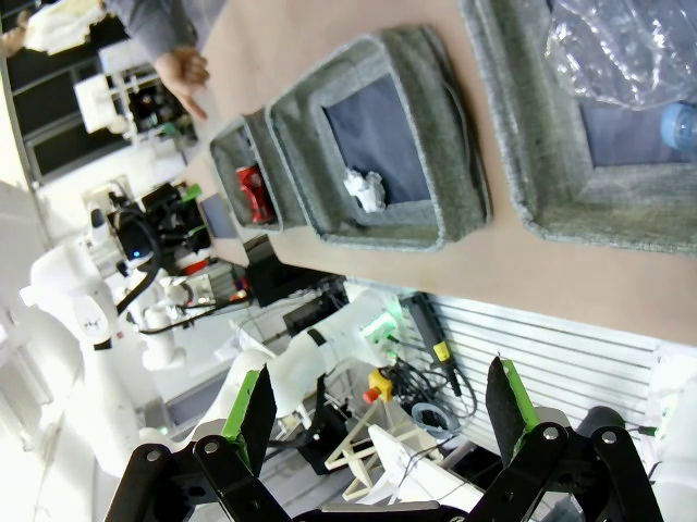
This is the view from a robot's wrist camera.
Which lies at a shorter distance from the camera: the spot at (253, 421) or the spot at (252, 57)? It's the spot at (253, 421).
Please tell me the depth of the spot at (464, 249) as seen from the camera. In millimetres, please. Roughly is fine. The camera is 453mm from the spot at (464, 249).
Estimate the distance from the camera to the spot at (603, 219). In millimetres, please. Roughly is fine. Close to 251mm.
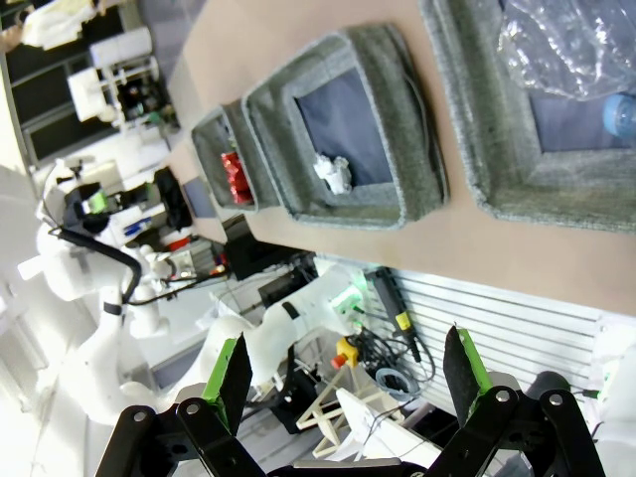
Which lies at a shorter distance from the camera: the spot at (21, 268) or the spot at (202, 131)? It's the spot at (202, 131).
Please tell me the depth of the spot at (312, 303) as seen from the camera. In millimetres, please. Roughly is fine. The camera is 917mm from the spot at (312, 303).
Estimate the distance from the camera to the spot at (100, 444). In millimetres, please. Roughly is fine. Close to 2482mm.
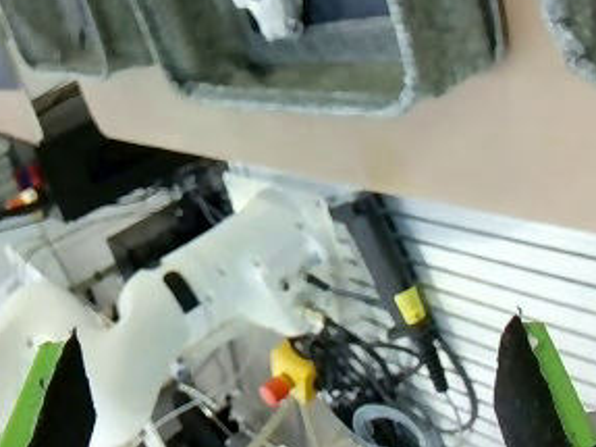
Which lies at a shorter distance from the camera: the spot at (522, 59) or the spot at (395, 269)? It's the spot at (522, 59).
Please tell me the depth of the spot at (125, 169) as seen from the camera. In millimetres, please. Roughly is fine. The camera is 1986mm from the spot at (125, 169).
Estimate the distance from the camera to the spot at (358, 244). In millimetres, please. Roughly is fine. Close to 839mm.
